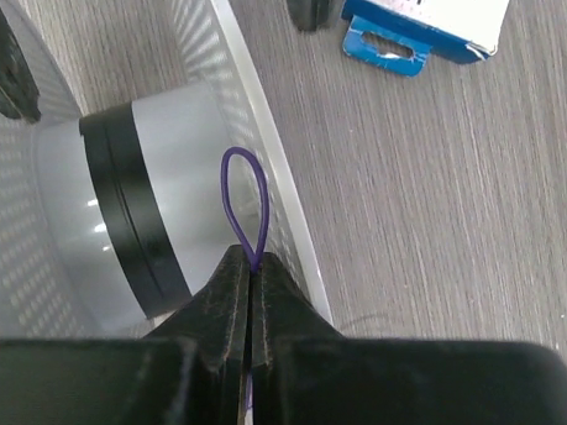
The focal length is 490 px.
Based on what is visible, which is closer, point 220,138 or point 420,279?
point 220,138

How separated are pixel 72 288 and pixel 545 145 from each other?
309 mm

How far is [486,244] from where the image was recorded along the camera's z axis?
0.327 meters

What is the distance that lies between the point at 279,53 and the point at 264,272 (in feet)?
0.657

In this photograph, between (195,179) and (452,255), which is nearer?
(195,179)

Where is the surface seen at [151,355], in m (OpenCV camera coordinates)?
(-0.009, 0.010, 0.034)

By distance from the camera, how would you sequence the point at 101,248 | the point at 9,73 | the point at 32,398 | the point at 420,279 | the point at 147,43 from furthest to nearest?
the point at 420,279 → the point at 147,43 → the point at 101,248 → the point at 9,73 → the point at 32,398

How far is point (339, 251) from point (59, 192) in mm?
196

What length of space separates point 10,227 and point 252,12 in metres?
0.214

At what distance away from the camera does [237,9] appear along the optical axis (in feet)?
0.920

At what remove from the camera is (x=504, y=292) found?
0.333 m

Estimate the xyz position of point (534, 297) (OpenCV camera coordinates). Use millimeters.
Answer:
(171, 58, 338)

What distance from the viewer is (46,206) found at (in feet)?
0.462

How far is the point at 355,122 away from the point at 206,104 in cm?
16.1

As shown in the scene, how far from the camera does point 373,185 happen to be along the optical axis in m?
0.307

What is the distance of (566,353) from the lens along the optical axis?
347mm

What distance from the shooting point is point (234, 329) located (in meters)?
0.086

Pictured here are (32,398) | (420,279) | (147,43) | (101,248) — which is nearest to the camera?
(32,398)

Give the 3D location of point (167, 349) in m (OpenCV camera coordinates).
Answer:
(-0.009, 0.010, 0.036)

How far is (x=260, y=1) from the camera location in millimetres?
283

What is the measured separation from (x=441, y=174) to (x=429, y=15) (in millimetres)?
99

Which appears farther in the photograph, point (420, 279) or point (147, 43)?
point (420, 279)

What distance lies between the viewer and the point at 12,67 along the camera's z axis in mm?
94
